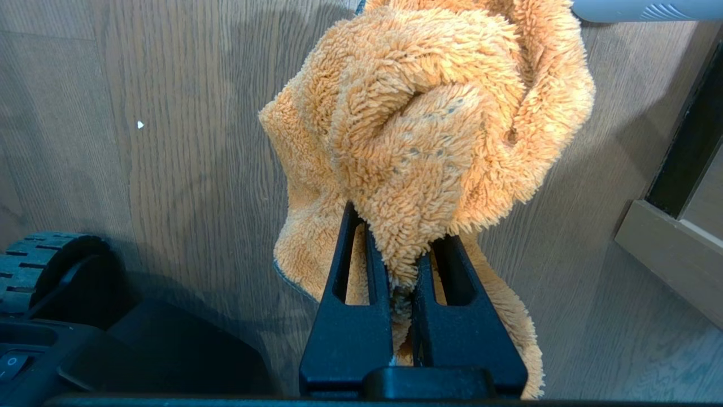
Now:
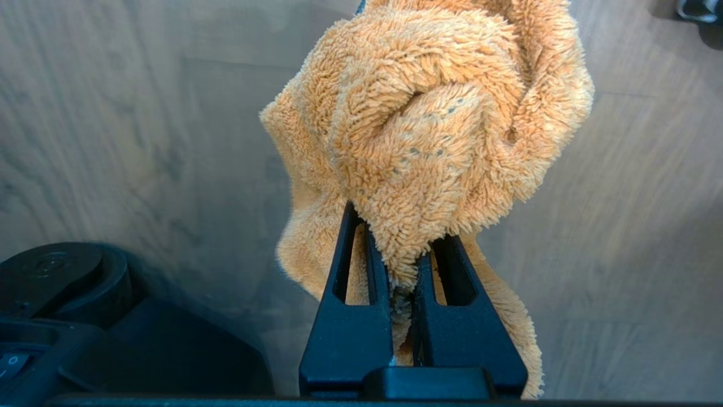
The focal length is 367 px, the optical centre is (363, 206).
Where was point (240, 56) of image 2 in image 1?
[20, 23]
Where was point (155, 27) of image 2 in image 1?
out of view
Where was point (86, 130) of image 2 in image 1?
out of view
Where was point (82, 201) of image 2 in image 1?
out of view
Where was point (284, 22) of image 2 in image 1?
out of view
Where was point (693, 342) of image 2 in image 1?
[544, 333]
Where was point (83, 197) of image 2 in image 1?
out of view
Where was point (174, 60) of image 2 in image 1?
out of view
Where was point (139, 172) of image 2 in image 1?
out of view
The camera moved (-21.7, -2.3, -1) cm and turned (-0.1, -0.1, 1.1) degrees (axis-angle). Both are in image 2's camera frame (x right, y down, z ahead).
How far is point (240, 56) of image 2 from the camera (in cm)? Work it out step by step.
Match in image 1: (20, 23)
Lens distortion: small
With the camera's turn undone = (20, 23) rotated by (0.1, 0.1, -1.1) degrees = (17, 29)
Shift in x = 17 - 240 = -223 px
Pixels from centre = 17 - 363 = -346 px
Depth = (focal length × move right - pixels from centre × move ahead) / shift = (367 × (-21.7) - (-346) × (-1)) / (-223) = (-7963.9 - 346) / (-223) = -8309.9 / (-223) = 37.3 cm
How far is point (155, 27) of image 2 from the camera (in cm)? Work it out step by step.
Match in image 1: out of view, so can't triangulate
Depth by eye ≈ 36.2 cm
